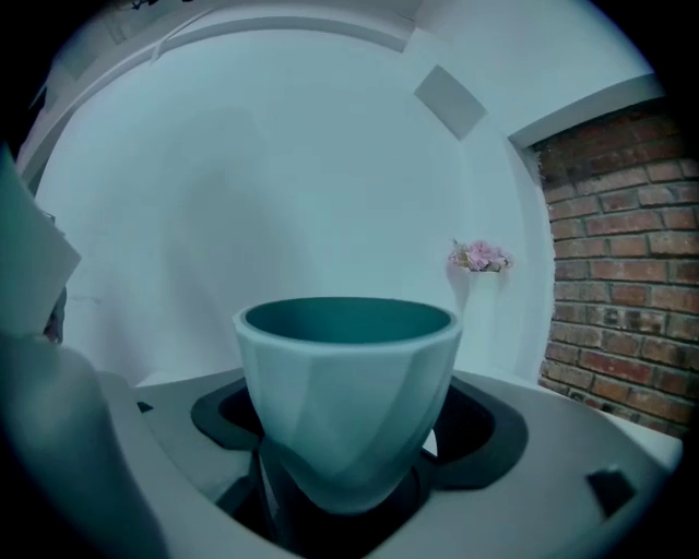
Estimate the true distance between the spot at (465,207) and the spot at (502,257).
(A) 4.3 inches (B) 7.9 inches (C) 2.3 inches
B
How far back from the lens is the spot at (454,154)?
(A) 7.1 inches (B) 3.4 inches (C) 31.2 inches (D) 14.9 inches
D
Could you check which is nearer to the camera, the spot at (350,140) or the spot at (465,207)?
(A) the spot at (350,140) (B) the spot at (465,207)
A
